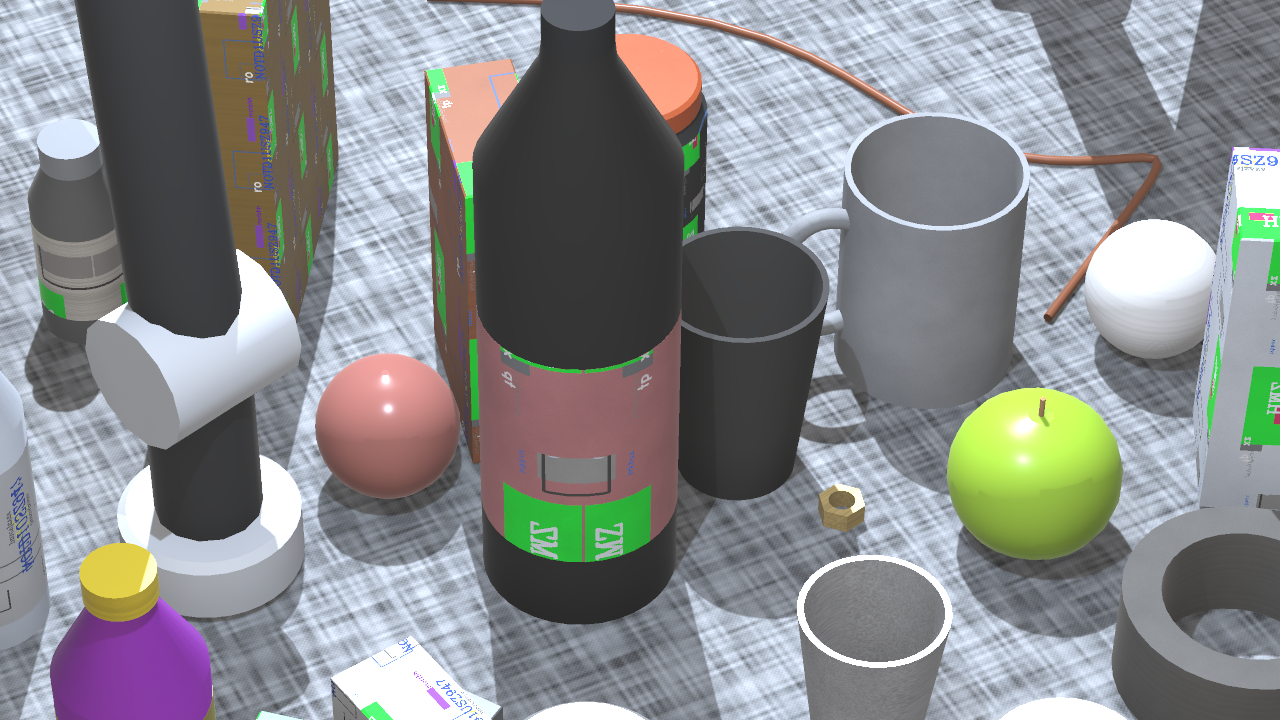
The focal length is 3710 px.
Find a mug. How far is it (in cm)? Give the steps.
Position in the image: (920, 280)
Edge pixels: (886, 401), (916, 113)
Size in pixels = sqrt((916 - 886)^2 + (401 - 113)^2) = 290 px
Real size ≈ 13.7 cm
Depth = focal length * real size / size in pixels = 3710 * 13.7 / 290 = 175.3 cm
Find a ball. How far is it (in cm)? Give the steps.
Position in the image: (387, 426)
Edge pixels: (387, 353), (387, 498)
Size in pixels = 498 - 353 = 145 px
Real size ≈ 6.6 cm
Depth = focal length * real size / size in pixels = 3710 * 6.6 / 145 = 168.9 cm
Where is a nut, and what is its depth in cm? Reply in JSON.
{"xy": [841, 515], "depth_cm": 169.9}
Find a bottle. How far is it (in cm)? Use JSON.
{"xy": [74, 231], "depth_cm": 174.7}
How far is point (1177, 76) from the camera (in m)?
1.957
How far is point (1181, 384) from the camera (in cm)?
178.1
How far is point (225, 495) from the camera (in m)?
1.633
